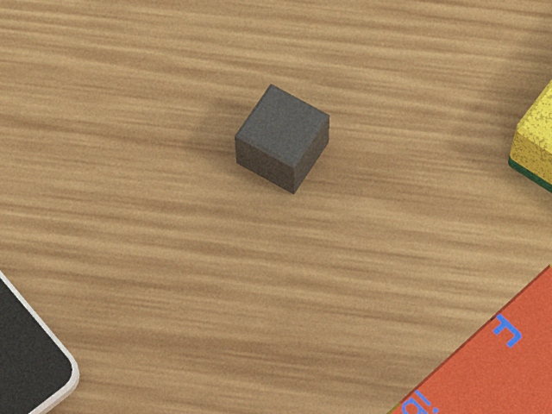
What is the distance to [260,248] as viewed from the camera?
28.68 inches

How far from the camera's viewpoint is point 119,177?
2.435 feet

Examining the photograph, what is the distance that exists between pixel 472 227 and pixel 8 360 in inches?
7.50

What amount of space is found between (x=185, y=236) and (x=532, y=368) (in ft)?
1.131

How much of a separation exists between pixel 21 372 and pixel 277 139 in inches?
5.28

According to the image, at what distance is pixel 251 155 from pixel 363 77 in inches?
2.58

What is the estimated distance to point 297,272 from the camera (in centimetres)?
72.4

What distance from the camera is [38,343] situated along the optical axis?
0.704 meters

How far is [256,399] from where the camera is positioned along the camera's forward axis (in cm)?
70.3

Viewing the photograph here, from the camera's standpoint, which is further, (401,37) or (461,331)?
(401,37)

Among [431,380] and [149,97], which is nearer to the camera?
[431,380]

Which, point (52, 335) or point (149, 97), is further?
point (149, 97)

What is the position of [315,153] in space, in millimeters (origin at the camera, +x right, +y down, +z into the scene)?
(16, -21, 734)

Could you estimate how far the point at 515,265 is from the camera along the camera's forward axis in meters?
0.725

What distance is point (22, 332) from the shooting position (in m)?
0.706

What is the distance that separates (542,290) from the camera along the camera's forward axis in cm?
40.7

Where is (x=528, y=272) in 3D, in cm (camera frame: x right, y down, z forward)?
(10.0, 2.6, 72.3)

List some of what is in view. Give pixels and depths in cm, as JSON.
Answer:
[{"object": "block", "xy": [282, 139], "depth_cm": 71.8}]
